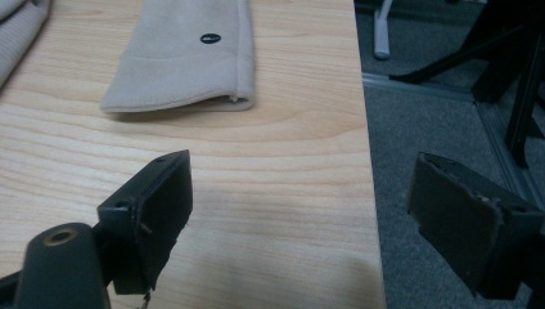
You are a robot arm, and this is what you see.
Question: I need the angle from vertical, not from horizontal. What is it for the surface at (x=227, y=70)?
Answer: ~84°

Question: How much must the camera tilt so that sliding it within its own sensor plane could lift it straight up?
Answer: ~50°

